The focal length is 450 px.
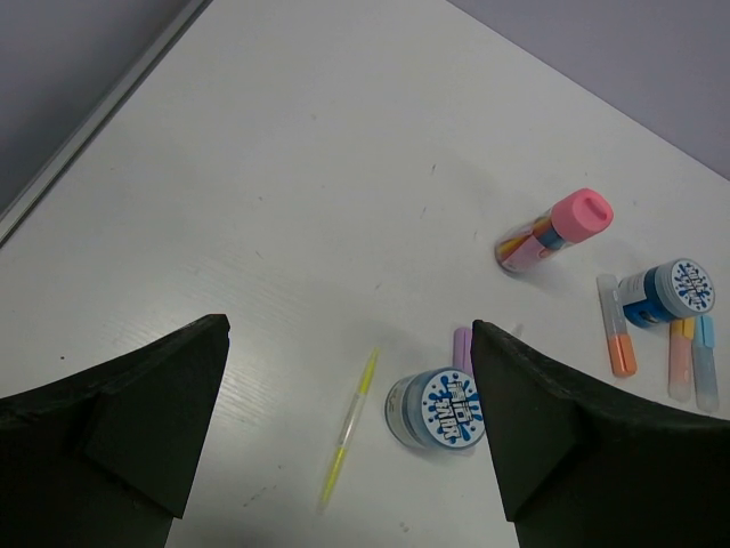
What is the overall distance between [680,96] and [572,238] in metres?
0.374

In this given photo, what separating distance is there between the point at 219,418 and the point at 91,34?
360mm

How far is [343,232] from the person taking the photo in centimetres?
44.0

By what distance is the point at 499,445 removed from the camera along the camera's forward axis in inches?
4.59

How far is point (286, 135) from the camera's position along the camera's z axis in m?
0.453

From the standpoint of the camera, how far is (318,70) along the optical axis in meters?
0.490

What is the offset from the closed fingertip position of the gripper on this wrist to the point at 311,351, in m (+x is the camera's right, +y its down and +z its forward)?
(-0.040, 0.048, 0.245)

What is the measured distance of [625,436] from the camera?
6.0 centimetres

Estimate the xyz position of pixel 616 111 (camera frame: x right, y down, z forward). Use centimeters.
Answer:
(35.9, -23.7, 63.2)

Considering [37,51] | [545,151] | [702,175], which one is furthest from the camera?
[702,175]

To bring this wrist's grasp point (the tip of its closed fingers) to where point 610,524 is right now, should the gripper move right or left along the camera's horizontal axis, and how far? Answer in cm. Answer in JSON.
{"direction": "right", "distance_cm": 4.4}

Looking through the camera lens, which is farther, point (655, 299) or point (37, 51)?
point (655, 299)

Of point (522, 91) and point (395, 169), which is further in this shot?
point (522, 91)

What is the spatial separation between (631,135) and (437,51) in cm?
30.6

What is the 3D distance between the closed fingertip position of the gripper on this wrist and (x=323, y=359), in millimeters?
254

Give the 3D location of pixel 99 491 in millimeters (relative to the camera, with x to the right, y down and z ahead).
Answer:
(-48, 39, 80)

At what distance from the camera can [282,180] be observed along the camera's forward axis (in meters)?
0.436

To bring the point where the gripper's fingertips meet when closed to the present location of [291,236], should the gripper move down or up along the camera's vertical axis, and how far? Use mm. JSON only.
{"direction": "up", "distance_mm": 55}

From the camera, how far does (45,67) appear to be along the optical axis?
36.8cm

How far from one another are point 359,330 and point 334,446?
103 millimetres

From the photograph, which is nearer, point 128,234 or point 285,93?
point 128,234

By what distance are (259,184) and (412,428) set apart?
0.260 metres

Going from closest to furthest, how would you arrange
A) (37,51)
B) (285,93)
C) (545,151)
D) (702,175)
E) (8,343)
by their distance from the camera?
(8,343), (37,51), (285,93), (545,151), (702,175)

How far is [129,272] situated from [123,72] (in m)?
0.218

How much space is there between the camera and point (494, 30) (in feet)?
1.982

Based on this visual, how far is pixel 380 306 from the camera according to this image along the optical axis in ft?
1.403

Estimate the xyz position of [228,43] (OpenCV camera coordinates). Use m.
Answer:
(-0.142, -0.244, 0.465)
